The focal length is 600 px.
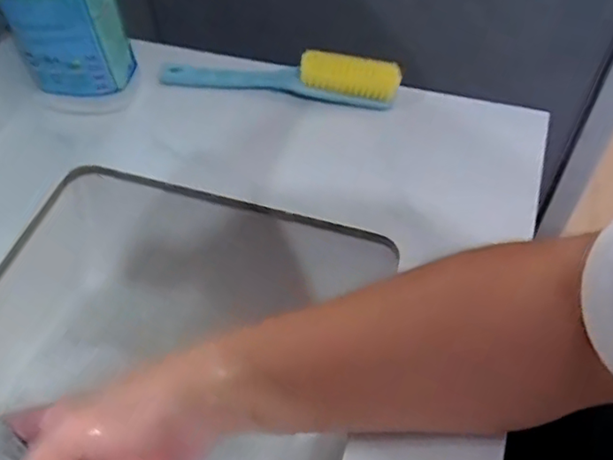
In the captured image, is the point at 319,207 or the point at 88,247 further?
the point at 88,247

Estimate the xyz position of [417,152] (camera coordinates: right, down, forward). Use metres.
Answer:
(0.093, -0.066, 0.513)

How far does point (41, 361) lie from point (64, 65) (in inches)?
10.29

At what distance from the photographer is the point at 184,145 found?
53.4 cm

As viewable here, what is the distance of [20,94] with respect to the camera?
0.51 metres

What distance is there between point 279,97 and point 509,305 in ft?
1.00

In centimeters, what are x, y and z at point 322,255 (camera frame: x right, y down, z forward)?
(1.3, 2.1, 49.2)

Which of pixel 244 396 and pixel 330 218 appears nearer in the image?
pixel 244 396

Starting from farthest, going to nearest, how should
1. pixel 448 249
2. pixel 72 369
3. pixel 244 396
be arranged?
1. pixel 72 369
2. pixel 448 249
3. pixel 244 396

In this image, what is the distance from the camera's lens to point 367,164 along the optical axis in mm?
502

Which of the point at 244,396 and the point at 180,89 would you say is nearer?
the point at 244,396

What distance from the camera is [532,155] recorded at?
51.5 centimetres

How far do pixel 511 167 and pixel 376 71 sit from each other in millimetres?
146

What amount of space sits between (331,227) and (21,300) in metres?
0.28

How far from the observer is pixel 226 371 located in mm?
325

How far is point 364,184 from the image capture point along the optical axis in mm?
491

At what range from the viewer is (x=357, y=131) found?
20.75 inches

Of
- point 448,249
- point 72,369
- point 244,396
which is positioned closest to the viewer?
point 244,396

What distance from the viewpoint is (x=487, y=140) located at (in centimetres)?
52.7

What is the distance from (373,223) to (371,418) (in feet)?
0.57

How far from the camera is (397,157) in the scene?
509mm

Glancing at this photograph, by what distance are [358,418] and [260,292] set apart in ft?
0.58

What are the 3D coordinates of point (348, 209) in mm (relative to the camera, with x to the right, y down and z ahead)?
(33, -17, 482)
